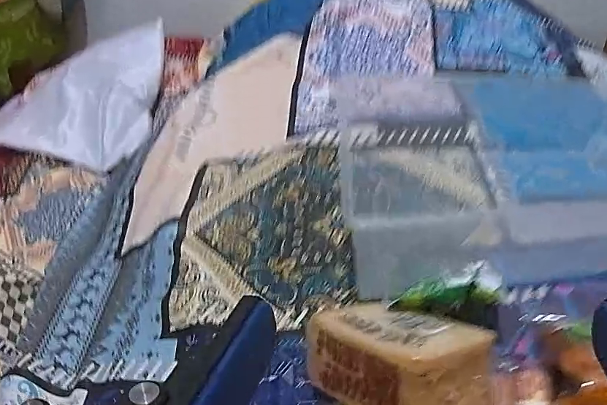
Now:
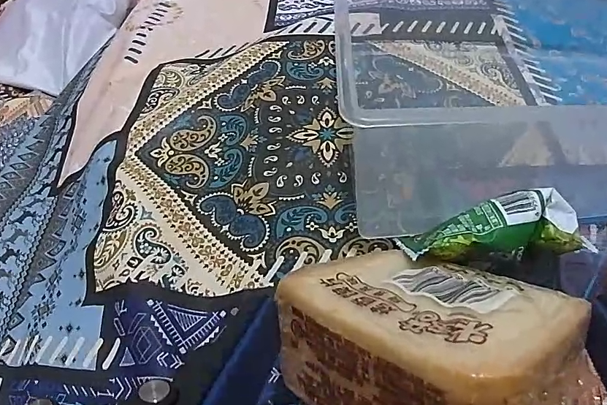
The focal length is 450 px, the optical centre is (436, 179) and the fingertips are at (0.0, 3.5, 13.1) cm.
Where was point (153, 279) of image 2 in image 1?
[216, 321]
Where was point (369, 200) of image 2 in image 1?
[365, 273]
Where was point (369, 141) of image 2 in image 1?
[363, 236]
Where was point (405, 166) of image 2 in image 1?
[390, 250]
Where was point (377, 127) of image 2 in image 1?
[369, 227]
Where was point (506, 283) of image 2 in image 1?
[449, 320]
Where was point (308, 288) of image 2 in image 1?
[325, 320]
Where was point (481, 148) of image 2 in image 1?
[447, 236]
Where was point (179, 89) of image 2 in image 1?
[223, 185]
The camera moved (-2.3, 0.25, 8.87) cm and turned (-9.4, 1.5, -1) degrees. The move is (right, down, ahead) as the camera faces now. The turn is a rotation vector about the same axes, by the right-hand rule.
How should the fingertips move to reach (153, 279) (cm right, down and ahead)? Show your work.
In image 1: (216, 321)
Lens distortion: too large to triangulate
Depth by eye ~ 15.8 cm
Right of the camera ~ -11.9 cm
Down from the camera ~ 4.2 cm
From the fingertips = (right, down, depth) - fingertips = (-11.9, 4.2, 15.8) - (0.0, 3.5, 13.1) = (-11.9, 0.7, 2.7) cm
If I closed now, would that point be between the fingertips? no
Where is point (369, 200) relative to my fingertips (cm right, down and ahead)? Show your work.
In image 1: (365, 273)
Lens distortion: too large to triangulate
Depth by eye ~ 16.9 cm
Right of the camera = (x - centre x) * depth / focal length = (369 - 436) * 16.9 / 450 = -2.5 cm
Down from the camera = (y - centre y) * depth / focal length = (200 - 179) * 16.9 / 450 = 0.8 cm
From the fingertips = (right, down, depth) - fingertips = (-2.5, 0.8, 16.9) - (0.0, 3.5, 13.1) = (-2.5, -2.7, 3.8) cm
If I closed now, would that point be between the fingertips? no
